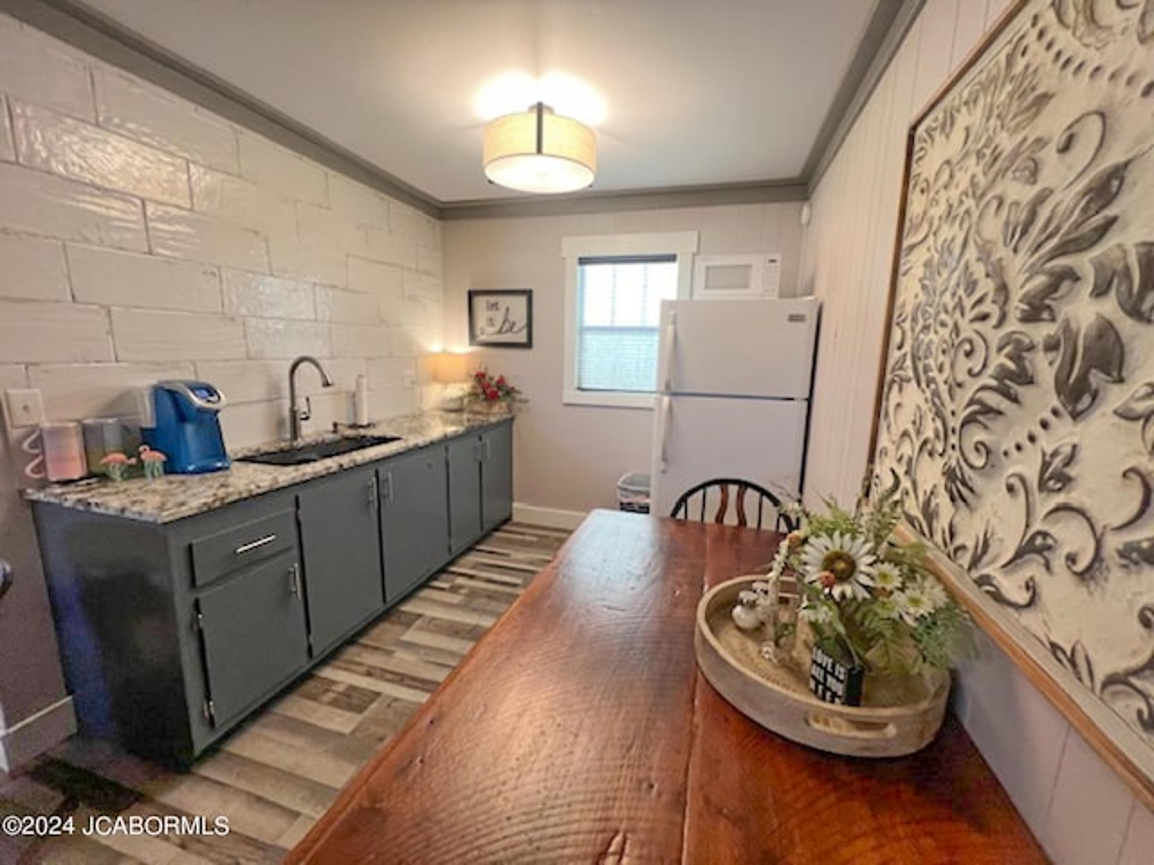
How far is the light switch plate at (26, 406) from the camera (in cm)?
152.4
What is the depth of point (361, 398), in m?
2.89
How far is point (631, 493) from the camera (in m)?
3.33
